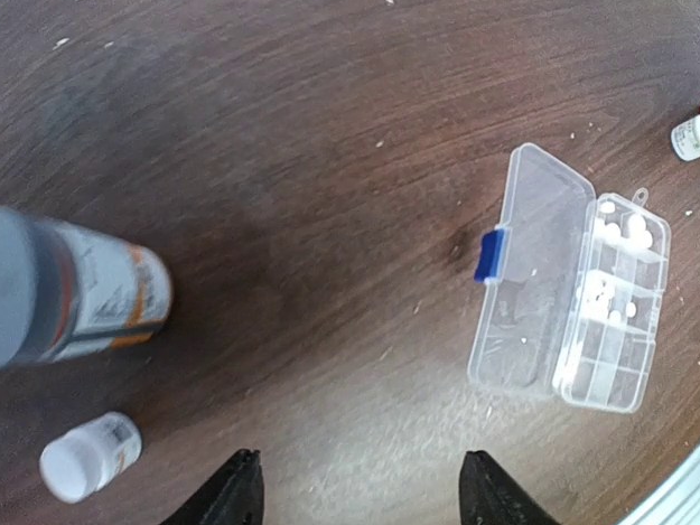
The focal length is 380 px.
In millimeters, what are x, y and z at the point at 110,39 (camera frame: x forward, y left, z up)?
(205, 175, 163)

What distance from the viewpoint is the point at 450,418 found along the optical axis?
7.45 inches

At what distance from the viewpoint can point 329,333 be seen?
19.2cm

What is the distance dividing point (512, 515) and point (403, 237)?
0.154 meters

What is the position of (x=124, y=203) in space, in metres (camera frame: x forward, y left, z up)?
(0.194, 0.132, 0.036)

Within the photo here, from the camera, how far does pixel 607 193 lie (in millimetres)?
207

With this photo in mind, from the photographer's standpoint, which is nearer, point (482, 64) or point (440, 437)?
point (440, 437)

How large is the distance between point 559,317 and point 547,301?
0.013 metres

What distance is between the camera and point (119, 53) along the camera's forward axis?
0.204 m

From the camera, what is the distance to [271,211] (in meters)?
0.197

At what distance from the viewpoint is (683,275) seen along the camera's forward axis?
0.671 feet

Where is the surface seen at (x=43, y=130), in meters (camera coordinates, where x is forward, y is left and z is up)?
(0.196, 0.218, 0.096)

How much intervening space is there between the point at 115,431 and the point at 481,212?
23.6 cm

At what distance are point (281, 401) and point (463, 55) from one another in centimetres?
23.5

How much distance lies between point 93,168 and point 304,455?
0.213 meters

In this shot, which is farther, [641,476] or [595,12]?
[595,12]

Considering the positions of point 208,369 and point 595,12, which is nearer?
point 208,369

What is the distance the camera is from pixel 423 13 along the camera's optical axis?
0.214 m

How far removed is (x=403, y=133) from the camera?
204mm

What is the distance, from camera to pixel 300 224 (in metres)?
0.196

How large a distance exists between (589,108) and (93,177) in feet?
1.087
